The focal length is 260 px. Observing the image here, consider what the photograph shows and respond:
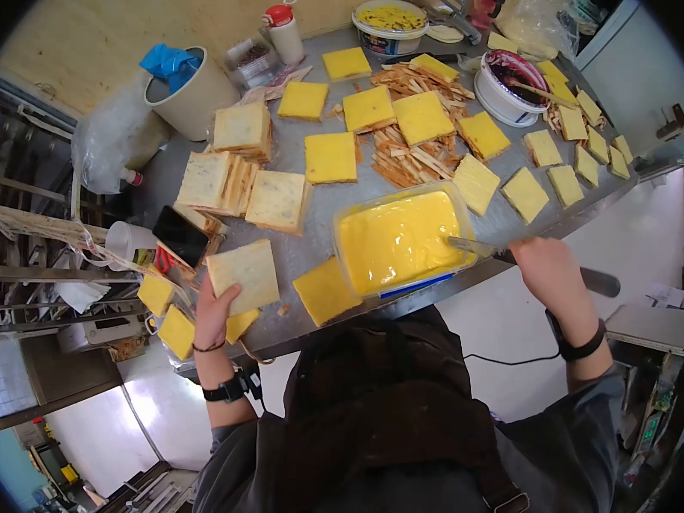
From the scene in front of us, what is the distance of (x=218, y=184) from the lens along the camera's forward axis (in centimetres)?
43.6

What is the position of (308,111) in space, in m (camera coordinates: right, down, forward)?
(-0.077, -0.341, 0.551)

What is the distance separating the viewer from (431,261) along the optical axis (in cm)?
49.2

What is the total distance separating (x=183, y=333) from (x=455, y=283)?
0.62m

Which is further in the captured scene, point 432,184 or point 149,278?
point 149,278

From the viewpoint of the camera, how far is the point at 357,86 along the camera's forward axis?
1.880 feet

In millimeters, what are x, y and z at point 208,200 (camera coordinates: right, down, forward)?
(-246, -105, 435)

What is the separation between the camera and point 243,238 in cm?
56.6

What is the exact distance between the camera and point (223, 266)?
379mm

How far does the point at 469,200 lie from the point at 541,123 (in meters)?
0.41

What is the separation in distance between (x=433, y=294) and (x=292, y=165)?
0.42 meters

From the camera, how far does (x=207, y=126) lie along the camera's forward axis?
0.51 meters

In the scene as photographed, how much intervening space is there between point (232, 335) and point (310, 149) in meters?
0.44

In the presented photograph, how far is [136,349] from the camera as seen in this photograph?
3.936ft

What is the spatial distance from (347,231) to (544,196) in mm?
491

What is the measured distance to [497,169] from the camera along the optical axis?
0.53 metres

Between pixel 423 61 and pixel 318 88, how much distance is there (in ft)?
0.91

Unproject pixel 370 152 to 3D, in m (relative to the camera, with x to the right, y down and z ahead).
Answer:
(0.063, -0.230, 0.551)

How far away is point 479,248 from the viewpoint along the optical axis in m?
0.40

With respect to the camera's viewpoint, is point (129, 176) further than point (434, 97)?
Yes
